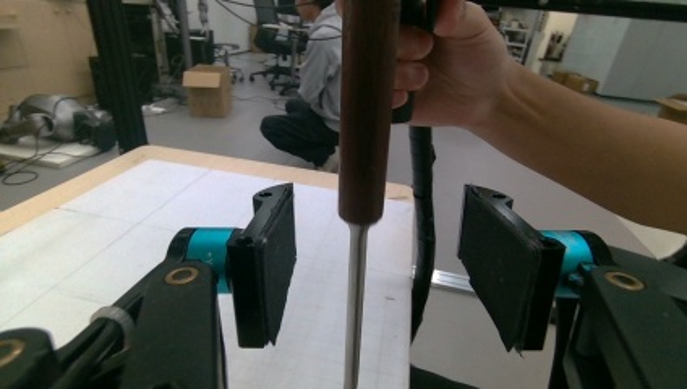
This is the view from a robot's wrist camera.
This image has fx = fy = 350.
Operator: Need depth of the spot at pixel (268, 159) from the camera. Use a full sentence.
Robot: The spot at pixel (268, 159) sits 2.33 metres from the camera.
Operator: Who's closer to the camera, the spot at pixel (157, 161) or the spot at pixel (585, 64)? Use a full sentence.
Robot: Of the spot at pixel (157, 161) and the spot at pixel (585, 64), the one in front from the camera's view is the spot at pixel (157, 161).
Operator: Relative to the camera, is the spot at pixel (146, 195) nearer than the spot at pixel (243, 26)?
Robot: Yes.
Operator: Depth-wise, how much farther is the spot at pixel (76, 88) than the spot at pixel (303, 148)? Use a full sentence.
Robot: The difference in camera distance, the spot at pixel (76, 88) minus the spot at pixel (303, 148), is 0.73 metres.
Operator: Tell me how far it is between the spot at pixel (268, 159) and the spot at pixel (243, 26). Use a full sentence.
Robot: The real-world distance between the spot at pixel (268, 159) and the spot at pixel (243, 26) is approximately 3.02 metres.
